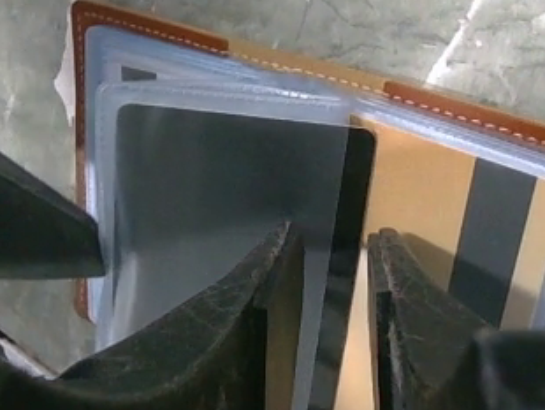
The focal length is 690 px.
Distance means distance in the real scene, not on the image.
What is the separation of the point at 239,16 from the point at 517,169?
78mm

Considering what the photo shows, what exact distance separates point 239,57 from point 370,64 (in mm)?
37

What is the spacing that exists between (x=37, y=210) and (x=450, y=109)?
0.297 ft

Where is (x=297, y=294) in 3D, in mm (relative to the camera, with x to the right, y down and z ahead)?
(5, 18, 142)

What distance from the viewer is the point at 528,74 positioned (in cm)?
12.8

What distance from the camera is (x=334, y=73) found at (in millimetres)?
156

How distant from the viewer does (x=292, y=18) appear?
0.524ft

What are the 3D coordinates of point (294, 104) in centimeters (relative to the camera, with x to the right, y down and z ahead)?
(0.5, -2.3, 15.6)

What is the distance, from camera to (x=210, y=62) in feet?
0.581

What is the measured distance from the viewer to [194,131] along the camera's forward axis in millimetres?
170

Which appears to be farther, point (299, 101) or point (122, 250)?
point (122, 250)

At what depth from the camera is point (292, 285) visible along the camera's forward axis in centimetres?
13.5

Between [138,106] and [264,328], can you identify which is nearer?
[264,328]

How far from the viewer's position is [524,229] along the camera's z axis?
136 mm

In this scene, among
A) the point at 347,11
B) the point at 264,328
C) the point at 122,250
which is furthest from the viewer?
the point at 122,250

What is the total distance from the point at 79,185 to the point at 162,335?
148 mm

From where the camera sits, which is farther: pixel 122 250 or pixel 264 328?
pixel 122 250

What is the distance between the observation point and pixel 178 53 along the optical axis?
0.602 feet

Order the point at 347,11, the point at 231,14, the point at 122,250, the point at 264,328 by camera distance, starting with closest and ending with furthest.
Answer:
the point at 264,328 → the point at 347,11 → the point at 231,14 → the point at 122,250

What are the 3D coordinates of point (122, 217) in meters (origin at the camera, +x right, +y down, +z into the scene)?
(-0.040, 0.003, 0.192)

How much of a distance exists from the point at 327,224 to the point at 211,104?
0.039m

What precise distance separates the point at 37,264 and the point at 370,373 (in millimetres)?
82

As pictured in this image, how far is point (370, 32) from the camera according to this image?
0.148 metres
